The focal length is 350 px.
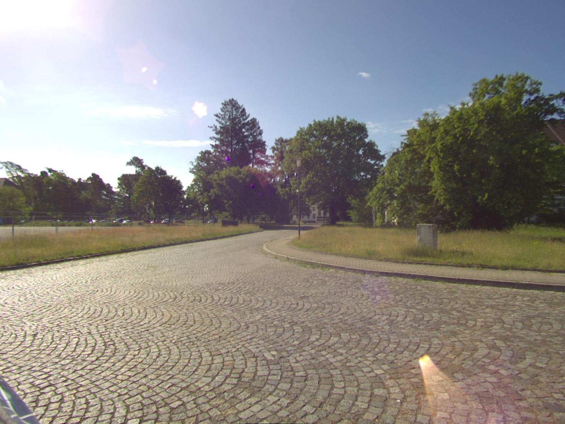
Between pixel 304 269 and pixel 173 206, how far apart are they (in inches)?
2512

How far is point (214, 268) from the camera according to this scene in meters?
12.1

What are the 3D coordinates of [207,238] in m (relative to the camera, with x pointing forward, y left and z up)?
(31.34, 6.75, -2.29)

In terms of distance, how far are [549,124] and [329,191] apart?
31.6 m

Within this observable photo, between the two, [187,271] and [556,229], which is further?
[556,229]

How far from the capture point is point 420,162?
1151 inches

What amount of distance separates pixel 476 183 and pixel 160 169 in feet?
191

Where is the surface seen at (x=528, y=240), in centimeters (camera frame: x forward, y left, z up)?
(1348, -931, -106)

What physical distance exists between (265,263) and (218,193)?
162 ft

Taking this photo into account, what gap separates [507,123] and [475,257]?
1813 cm

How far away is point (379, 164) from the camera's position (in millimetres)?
58598

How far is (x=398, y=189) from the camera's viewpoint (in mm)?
28120

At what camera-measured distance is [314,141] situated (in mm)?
62026

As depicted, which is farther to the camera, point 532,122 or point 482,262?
point 532,122

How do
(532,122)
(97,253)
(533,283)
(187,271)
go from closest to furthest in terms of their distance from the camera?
(533,283) < (187,271) < (97,253) < (532,122)

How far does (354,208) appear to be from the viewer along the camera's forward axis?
6387 centimetres

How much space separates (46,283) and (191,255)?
26.9 ft

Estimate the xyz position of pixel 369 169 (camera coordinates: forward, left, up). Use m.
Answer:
(53.60, -13.10, 6.26)

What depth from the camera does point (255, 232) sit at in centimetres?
4823

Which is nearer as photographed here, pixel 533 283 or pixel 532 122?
pixel 533 283

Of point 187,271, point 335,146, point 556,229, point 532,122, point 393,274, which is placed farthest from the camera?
point 335,146

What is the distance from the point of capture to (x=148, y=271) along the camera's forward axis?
11.2m

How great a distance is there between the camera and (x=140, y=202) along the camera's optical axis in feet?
221
